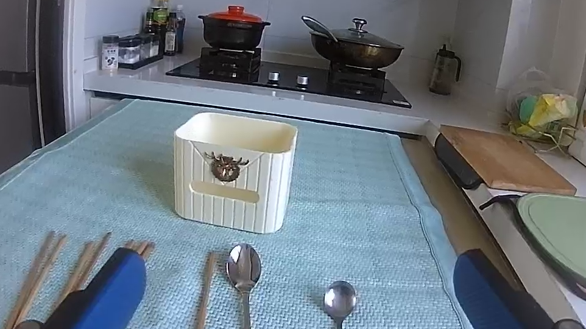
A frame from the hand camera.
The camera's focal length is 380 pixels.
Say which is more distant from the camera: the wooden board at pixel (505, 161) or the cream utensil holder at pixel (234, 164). The farther one is the wooden board.
